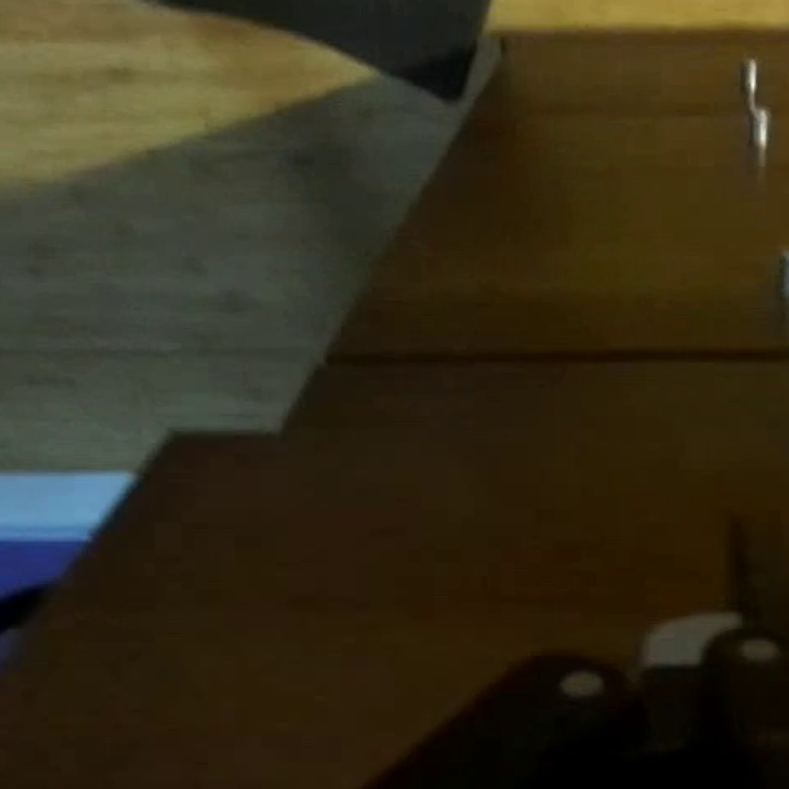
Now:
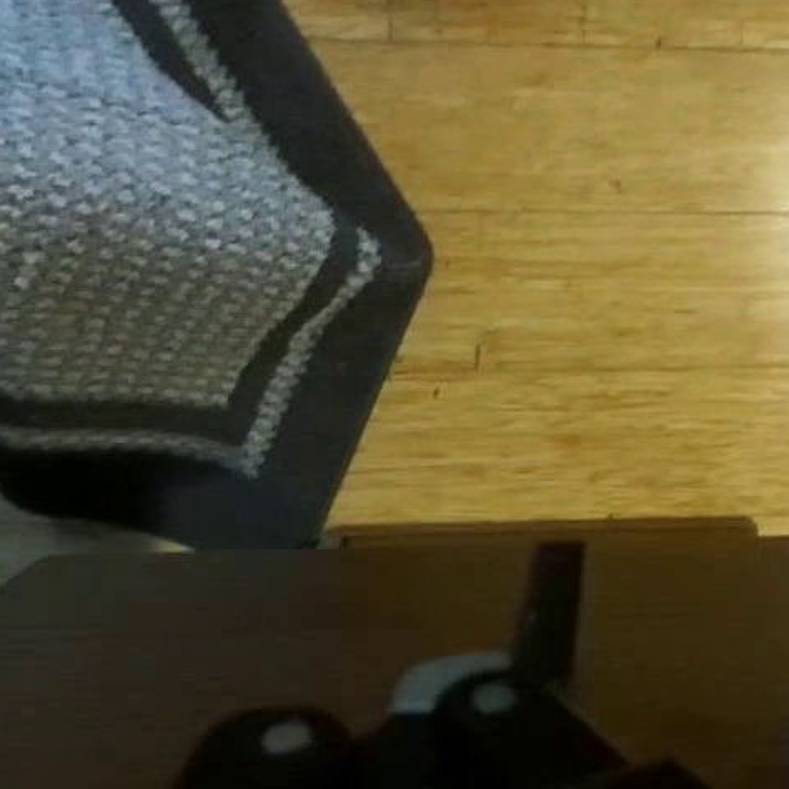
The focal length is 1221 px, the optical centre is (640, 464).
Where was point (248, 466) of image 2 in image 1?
out of view
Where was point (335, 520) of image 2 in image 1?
[495, 22]
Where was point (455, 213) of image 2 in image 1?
out of view
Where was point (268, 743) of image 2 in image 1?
on the gripper
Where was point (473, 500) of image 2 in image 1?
[647, 1]
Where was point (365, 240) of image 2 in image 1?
out of view
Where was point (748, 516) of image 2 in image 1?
out of view
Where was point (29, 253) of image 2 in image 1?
out of view
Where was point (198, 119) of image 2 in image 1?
out of view
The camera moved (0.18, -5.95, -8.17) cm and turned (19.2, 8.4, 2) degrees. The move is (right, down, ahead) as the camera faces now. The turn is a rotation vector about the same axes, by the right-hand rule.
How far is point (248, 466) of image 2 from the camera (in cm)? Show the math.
Same point in image 1: out of view, so can't triangulate
Depth by eye ≈ 106.1 cm
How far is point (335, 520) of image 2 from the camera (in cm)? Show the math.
Same point in image 1: (495, 22)
Lens distortion: small
Corrected for the turn = (495, 22) rotated by (-19.2, -8.4, -2) degrees = (314, 452)
Shift in y = 452 - 520 = -68 px
Pixels from centre = 452 - 464 = -12 px
Depth = (focal length × move down - pixels from centre × move ahead) / shift = (1221 × (-5.95) - (-12) × (-8.17)) / (-68) = (-7264.95 - 98.04) / (-68) = -7362.99 / (-68) = 108.3 cm
